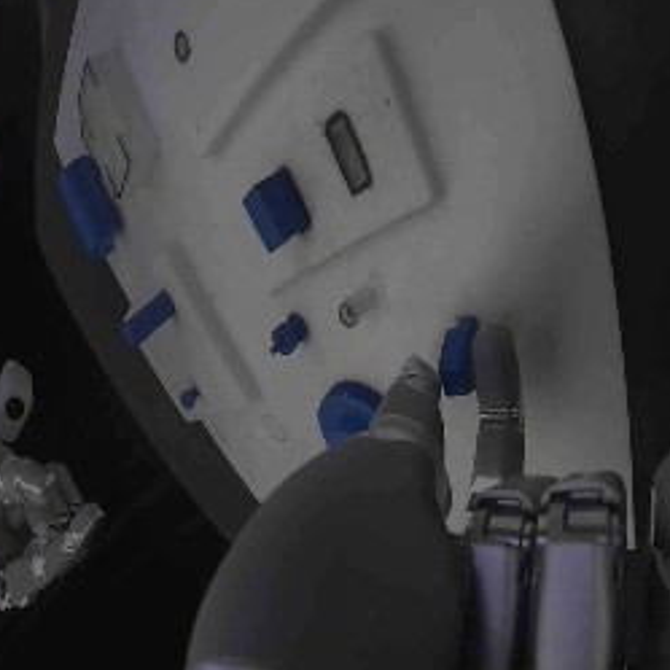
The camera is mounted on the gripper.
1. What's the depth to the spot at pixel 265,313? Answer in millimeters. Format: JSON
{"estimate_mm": 225}
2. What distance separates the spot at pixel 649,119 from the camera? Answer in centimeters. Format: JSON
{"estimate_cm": 7.5}
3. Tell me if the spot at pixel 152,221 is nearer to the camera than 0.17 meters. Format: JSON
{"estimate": false}
